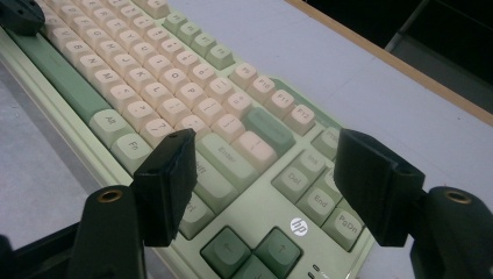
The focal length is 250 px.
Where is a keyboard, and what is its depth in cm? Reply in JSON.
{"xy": [130, 78], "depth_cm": 17.5}
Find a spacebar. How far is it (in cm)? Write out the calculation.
Pixel: (76, 90)
Endpoints: (48, 80), (68, 62)
Size in pixels = √((68 − 48)² + (80 − 62)²) = 27 px
True size ≈ 1.7 cm
Distance = focal length × true size ÷ size in pixels = 250 × 1.7 ÷ 27 = 15.7 cm
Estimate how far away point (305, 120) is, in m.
0.179
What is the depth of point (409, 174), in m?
0.069
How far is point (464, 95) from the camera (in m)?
1.328
